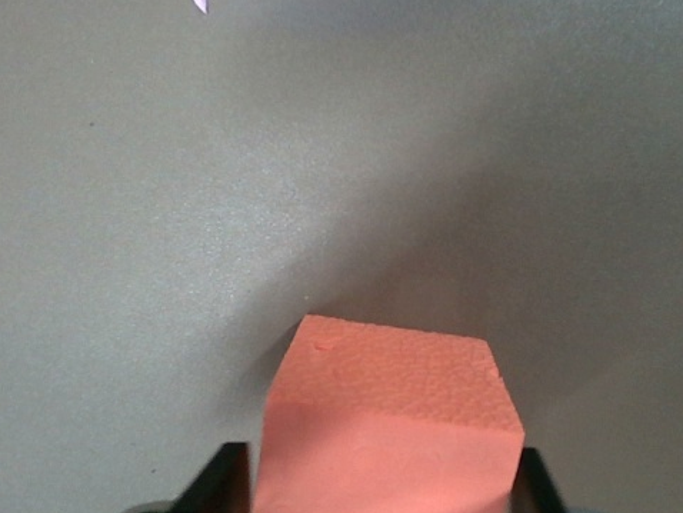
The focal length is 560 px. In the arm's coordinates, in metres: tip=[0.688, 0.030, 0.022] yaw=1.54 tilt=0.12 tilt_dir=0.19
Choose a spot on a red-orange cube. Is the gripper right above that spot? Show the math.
Red-orange cube: pixel (383, 477)
Where the gripper would land: (379, 484)
Offset right in the picture ≈ 0.002 m
Offset up in the picture ≈ 0.022 m
Picture right, in the arm's axes = (cos(yaw), sin(yaw)) = (cos(1.54), sin(1.54)) = (0.031, 1.000)
Picture up, in the arm's axes = (-sin(yaw), cos(yaw)) = (-1.000, 0.031)
Move = offset right × picture right + offset up × picture up = 0.002 × (0.031, 1.000) + 0.022 × (-1.000, 0.031) = (-0.022, 0.003) m
Goal = tip + move = (0.688, 0.030) + (-0.022, 0.003) = (0.666, 0.033) m
Distance to move = √((-0.022)² + 0.003²) = 0.022 m
Lined up (within 0.02 m)? 0.022 ≥ 0.02, so no
